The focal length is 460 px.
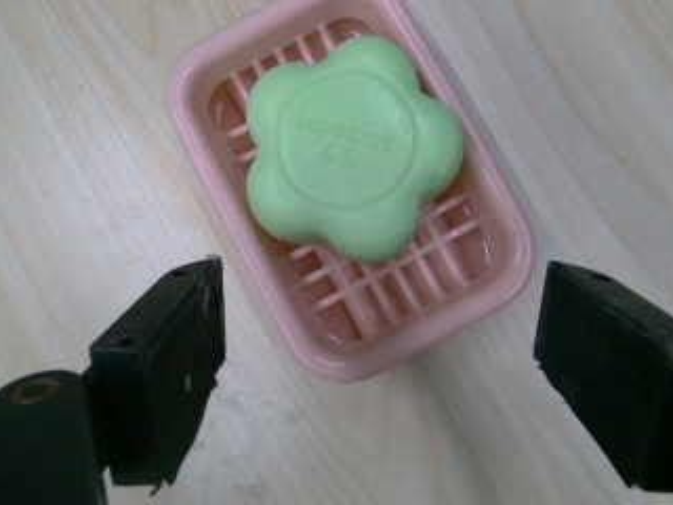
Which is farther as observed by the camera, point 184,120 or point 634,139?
point 634,139

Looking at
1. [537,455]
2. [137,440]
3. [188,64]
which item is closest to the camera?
[137,440]

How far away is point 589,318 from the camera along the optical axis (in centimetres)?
8.0

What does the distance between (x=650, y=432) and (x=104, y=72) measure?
0.209 metres

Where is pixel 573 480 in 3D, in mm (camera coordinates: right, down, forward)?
(87, 84, 167)

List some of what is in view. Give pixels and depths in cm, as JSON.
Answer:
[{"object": "green flower-shaped soap", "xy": [354, 148], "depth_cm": 12.3}, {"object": "pink soap dish", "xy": [478, 274], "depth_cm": 15.2}]

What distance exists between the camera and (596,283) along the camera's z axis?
0.084m

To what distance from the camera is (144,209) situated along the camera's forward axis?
18.1 cm

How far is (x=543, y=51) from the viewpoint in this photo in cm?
17.3

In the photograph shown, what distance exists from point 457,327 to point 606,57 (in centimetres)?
12.0

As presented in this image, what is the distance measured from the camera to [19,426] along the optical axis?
5.7cm

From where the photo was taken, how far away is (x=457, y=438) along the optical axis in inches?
6.71

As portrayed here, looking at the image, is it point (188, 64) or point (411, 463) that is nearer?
point (188, 64)

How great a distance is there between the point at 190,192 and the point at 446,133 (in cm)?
10.4

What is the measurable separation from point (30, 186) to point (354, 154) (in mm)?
143

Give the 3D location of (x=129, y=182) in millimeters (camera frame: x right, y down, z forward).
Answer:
(-83, -28, 182)

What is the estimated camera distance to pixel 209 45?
0.147 m

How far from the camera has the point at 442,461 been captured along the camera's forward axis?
170mm
